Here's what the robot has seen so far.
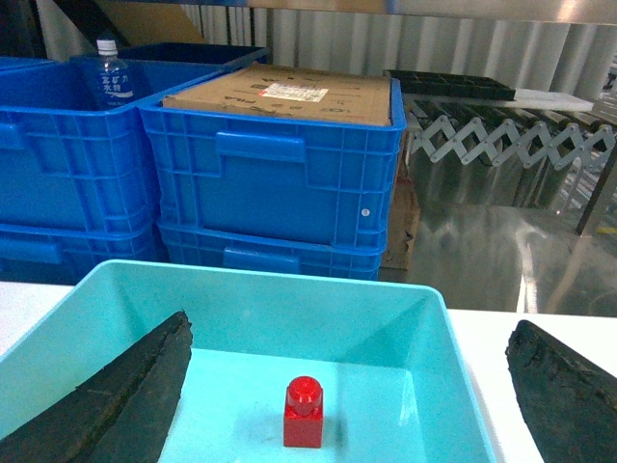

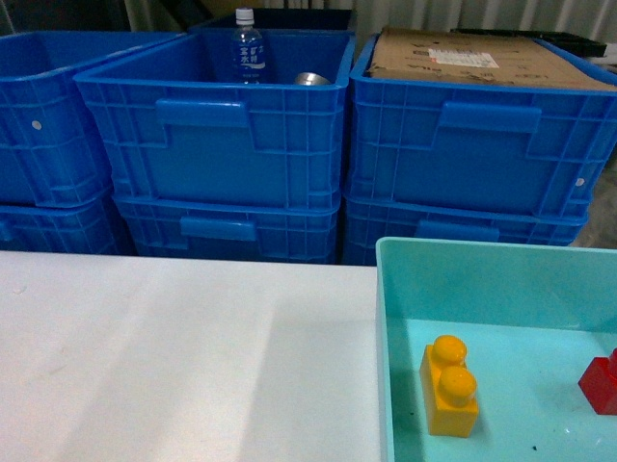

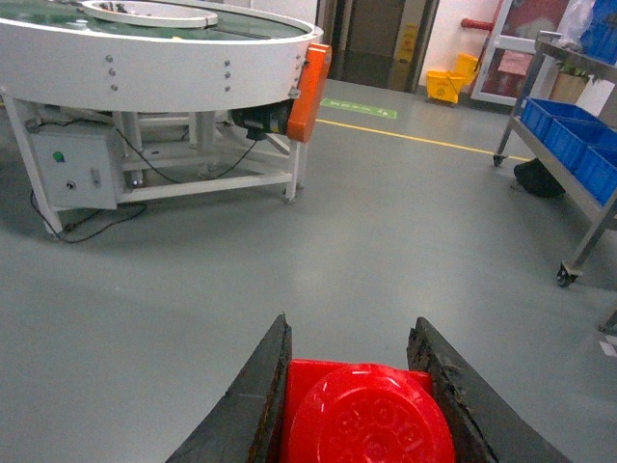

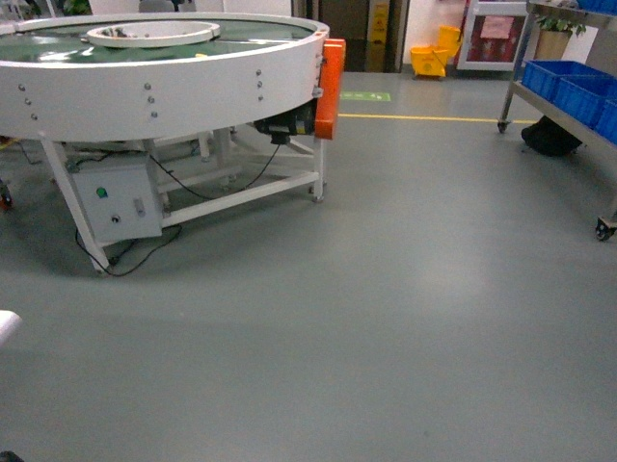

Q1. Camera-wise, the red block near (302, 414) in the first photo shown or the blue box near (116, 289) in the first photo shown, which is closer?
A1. the red block

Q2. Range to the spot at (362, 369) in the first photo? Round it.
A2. 39 centimeters

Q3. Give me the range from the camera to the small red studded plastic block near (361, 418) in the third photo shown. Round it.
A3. 7 centimeters

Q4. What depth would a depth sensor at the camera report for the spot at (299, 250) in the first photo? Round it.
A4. 51 centimeters

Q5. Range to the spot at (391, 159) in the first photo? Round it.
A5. 44 centimeters

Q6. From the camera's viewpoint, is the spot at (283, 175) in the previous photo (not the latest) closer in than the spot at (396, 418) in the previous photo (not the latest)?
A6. no

